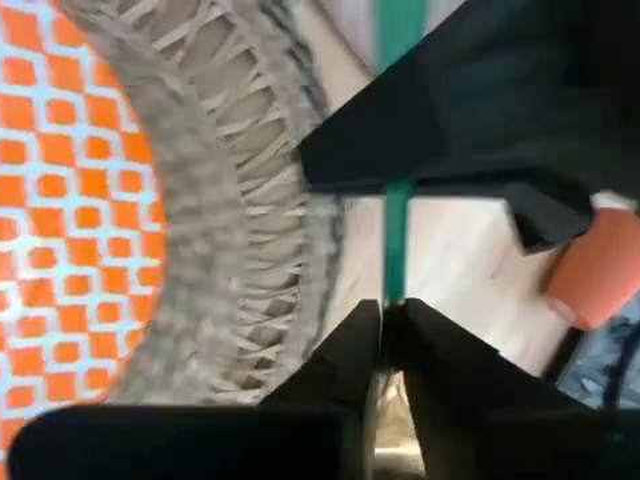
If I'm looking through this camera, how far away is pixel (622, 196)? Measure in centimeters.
approx. 10cm

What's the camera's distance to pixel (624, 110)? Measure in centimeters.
approx. 8cm

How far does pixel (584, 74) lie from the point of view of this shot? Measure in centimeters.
approx. 8cm

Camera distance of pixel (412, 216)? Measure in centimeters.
approx. 30cm

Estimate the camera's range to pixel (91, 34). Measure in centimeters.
approx. 17cm

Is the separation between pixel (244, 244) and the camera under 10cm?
nope

